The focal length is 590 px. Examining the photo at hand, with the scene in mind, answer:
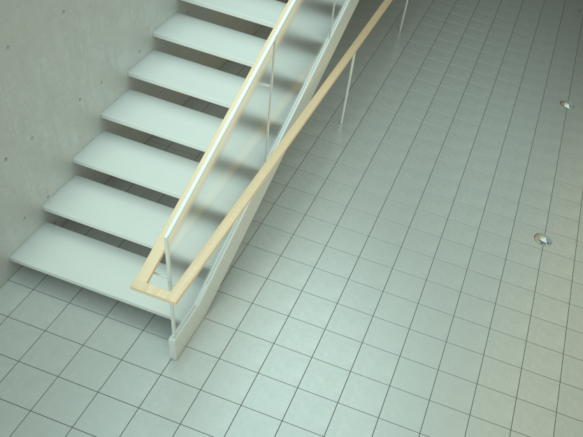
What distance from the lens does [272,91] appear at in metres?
4.90

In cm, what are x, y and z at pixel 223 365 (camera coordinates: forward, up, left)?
(440, -109, 52)

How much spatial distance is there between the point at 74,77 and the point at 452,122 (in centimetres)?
433

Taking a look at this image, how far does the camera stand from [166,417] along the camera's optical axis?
399 cm

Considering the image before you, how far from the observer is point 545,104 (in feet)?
26.8

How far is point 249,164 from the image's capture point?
4.85 m

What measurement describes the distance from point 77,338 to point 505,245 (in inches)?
159

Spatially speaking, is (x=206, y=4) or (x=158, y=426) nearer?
(x=158, y=426)

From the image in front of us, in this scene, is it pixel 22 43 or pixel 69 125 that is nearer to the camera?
pixel 22 43

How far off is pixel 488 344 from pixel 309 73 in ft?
9.34

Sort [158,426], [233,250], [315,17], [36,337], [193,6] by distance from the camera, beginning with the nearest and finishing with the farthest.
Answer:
[158,426], [36,337], [233,250], [315,17], [193,6]

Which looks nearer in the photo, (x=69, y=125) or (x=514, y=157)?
(x=69, y=125)

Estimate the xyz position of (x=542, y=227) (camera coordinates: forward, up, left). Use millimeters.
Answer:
(6180, -95, -2556)

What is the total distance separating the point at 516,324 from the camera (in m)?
5.07

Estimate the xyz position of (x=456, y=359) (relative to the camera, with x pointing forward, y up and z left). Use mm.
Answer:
(4688, -1118, -1345)

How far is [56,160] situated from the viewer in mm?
5147

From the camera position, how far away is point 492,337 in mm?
4923

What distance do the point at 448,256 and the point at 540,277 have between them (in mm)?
887

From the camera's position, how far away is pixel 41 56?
4.74m

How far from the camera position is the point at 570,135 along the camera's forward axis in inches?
301

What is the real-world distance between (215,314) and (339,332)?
1016 millimetres

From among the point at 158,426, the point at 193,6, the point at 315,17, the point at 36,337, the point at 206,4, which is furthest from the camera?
the point at 193,6

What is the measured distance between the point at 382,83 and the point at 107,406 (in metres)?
5.54
